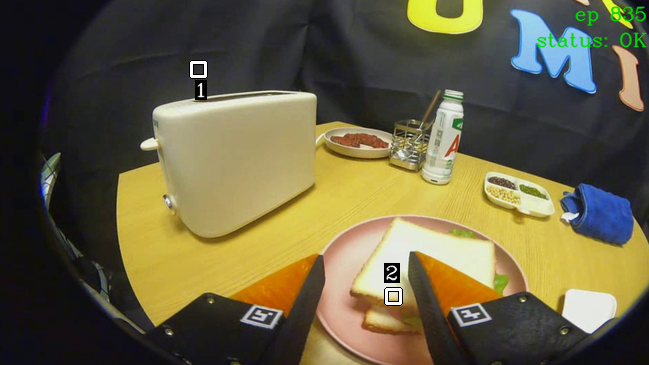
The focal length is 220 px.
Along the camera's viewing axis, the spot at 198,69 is 0.60 m out.
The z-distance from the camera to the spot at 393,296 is 0.13 m.
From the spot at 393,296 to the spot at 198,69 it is 0.88 m.
